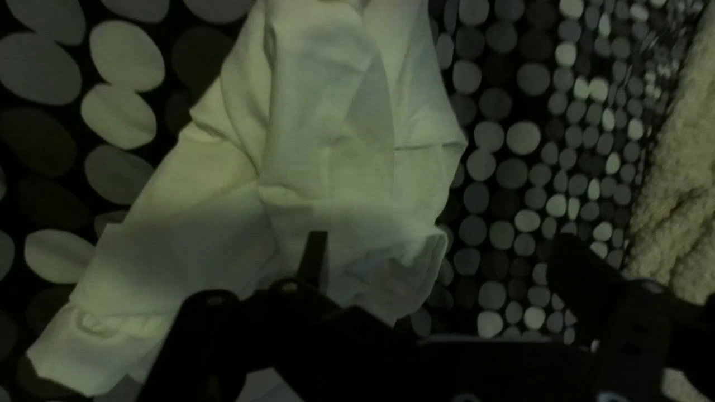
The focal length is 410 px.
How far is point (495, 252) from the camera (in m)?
0.393
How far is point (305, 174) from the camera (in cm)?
25.5
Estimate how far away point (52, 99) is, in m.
0.242
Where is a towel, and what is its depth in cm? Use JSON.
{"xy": [321, 144], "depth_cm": 25.5}
